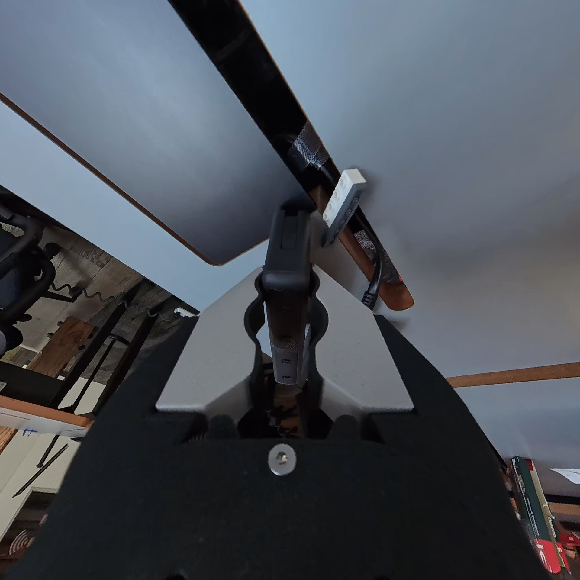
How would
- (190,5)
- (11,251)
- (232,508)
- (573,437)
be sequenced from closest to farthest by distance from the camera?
(232,508), (190,5), (573,437), (11,251)

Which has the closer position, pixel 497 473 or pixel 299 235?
pixel 497 473

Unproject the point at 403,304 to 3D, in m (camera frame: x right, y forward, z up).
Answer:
(0.093, 0.200, -0.012)

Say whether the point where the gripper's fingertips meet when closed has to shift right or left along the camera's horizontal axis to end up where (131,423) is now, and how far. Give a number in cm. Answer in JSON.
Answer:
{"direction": "left", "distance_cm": 3.9}

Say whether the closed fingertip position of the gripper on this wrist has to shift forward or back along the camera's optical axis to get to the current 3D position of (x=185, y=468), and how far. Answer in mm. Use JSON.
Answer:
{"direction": "back", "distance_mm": 104}

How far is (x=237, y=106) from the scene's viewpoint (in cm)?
10.8

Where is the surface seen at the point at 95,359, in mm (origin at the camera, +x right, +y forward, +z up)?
(-2083, 2611, -741)

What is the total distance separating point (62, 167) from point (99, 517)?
0.584 ft

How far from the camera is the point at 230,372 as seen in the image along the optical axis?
7.3cm

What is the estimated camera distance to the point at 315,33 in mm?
89

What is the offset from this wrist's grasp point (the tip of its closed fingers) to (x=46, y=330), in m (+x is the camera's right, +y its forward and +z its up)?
(-2.136, 1.987, -0.369)

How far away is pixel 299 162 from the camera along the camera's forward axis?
130mm

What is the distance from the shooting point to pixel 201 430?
64mm

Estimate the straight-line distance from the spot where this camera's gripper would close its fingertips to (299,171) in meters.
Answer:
0.05

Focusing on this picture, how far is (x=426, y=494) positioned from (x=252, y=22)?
148 mm

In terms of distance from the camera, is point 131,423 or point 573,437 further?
point 573,437

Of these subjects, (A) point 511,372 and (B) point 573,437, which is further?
(B) point 573,437

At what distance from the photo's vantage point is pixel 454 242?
0.488ft

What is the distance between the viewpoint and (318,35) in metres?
0.09

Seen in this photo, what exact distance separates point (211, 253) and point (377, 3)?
0.15 m

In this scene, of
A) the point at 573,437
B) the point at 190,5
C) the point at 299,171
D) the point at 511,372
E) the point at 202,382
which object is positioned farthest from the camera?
the point at 573,437

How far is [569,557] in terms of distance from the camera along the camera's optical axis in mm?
2070

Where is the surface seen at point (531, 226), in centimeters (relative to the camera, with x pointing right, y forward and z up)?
(13.4, 13.5, 3.5)

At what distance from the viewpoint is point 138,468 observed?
52 mm

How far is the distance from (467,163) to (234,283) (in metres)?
0.17

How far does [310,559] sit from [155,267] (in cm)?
20.7

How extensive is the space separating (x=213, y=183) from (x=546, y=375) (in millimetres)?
364
